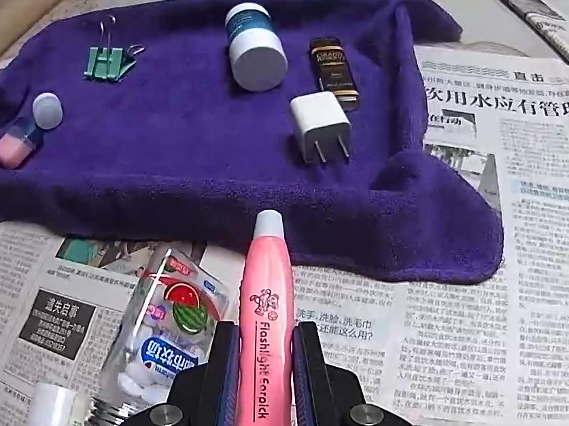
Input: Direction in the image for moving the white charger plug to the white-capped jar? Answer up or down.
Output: up
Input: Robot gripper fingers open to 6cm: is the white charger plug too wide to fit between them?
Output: Nope
